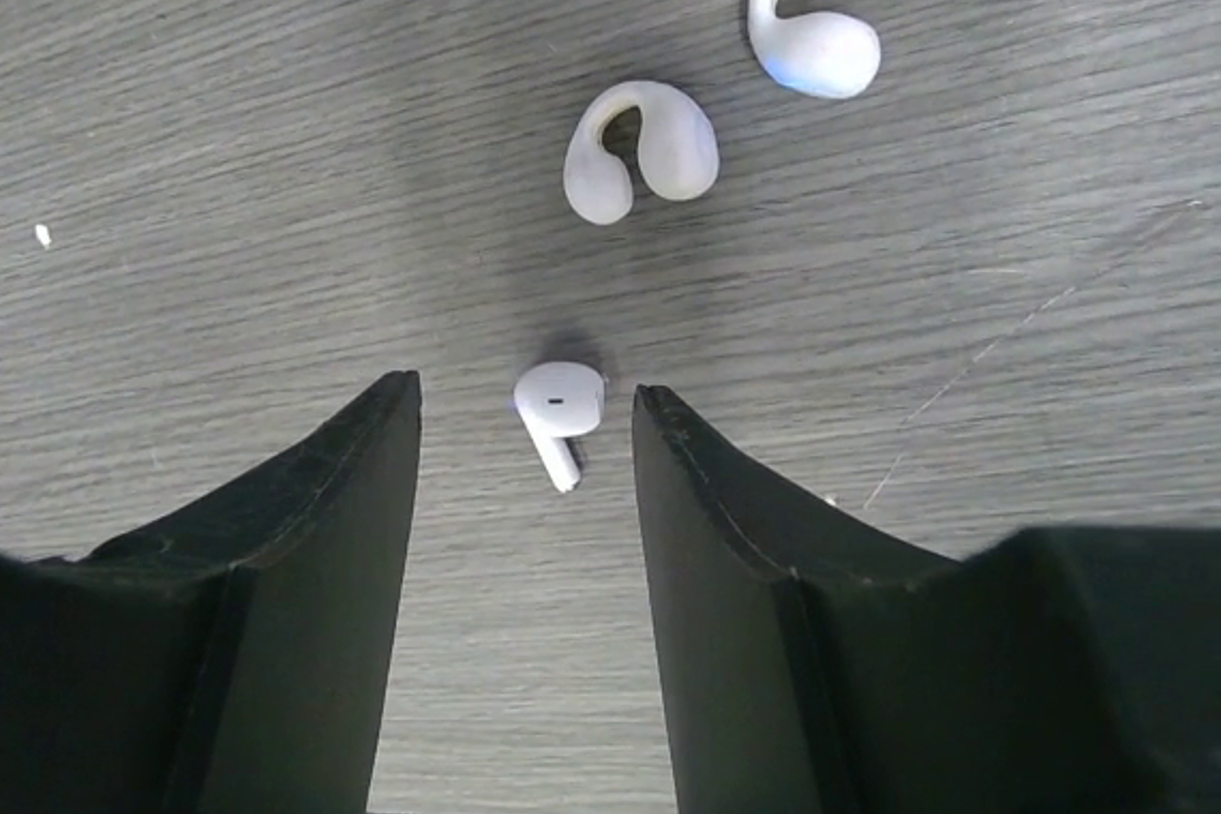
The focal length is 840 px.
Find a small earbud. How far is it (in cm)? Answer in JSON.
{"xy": [558, 395], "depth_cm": 16.4}
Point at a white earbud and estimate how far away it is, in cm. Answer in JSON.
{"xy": [823, 54], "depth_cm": 12.8}
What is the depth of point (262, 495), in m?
0.091
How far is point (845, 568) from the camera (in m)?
0.069
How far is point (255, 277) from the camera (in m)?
0.183
